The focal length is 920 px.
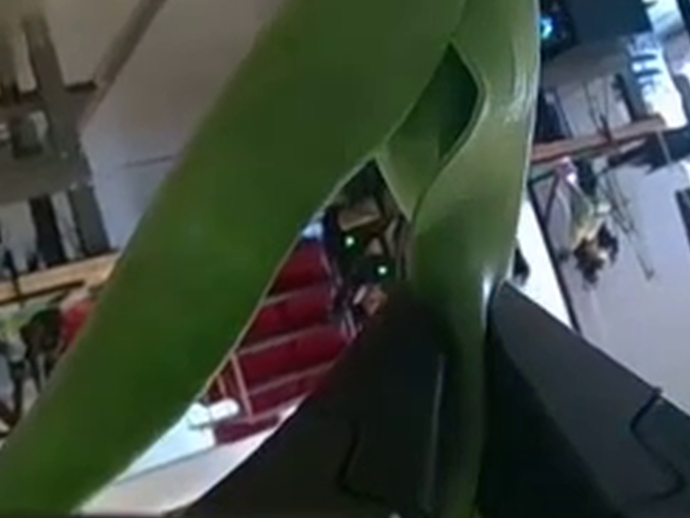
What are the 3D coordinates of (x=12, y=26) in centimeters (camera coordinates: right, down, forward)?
(-99.2, -69.6, 272.4)

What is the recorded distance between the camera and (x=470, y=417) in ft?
0.305

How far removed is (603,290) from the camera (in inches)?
174.04

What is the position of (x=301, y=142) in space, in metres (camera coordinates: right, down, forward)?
(-0.003, -0.009, 0.072)

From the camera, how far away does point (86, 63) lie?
3.156 m

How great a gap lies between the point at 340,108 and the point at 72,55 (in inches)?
126.14

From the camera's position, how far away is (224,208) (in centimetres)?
7.3

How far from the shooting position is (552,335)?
0.087 metres

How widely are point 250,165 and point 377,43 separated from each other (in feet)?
0.046

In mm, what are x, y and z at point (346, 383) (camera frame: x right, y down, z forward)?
(0, 10, 78)

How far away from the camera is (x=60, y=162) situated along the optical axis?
9.566ft

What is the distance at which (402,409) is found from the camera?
7.3 cm

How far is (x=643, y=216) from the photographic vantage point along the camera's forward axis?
4.436 meters

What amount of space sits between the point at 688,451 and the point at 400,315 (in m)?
0.034

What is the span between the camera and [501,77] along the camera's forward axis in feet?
0.262
